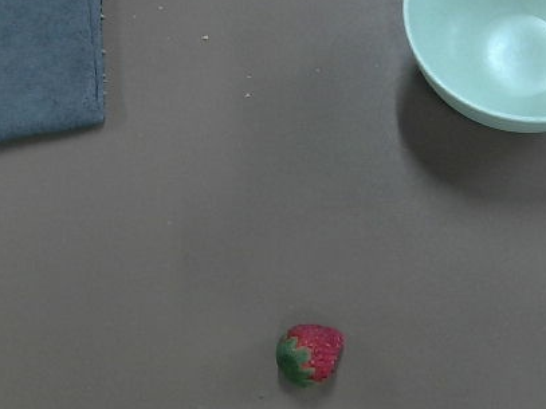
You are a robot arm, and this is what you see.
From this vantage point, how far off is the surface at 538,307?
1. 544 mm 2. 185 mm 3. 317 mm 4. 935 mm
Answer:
3
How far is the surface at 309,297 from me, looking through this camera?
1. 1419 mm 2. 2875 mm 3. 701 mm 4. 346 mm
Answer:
4
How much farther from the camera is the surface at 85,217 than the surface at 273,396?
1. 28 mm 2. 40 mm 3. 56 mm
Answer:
3
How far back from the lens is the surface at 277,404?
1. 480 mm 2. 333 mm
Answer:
2
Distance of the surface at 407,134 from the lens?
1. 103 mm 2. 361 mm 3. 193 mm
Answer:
2
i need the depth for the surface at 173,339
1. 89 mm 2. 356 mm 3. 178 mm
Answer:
2
